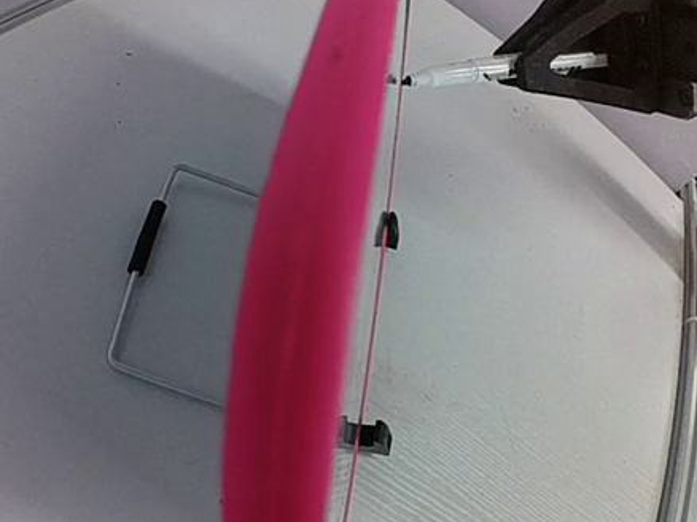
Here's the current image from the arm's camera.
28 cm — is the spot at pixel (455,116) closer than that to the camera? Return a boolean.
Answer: False
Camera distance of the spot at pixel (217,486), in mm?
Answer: The depth is 271 mm.
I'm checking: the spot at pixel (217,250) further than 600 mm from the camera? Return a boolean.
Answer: False
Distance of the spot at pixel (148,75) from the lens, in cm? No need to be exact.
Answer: Approximately 41 cm.
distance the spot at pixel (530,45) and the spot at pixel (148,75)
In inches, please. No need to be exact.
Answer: It's about 13 in.
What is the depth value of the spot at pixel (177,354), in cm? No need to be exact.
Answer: Roughly 30 cm.
